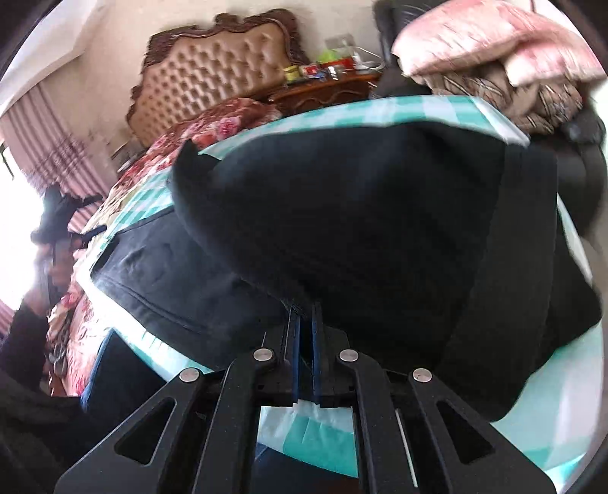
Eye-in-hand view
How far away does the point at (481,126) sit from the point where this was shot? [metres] 0.216 m
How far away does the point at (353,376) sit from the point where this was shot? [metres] 0.069 m
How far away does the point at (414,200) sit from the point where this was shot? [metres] 0.152 m
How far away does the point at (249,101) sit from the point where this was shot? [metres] 1.097 m
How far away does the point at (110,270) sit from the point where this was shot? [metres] 0.343 m
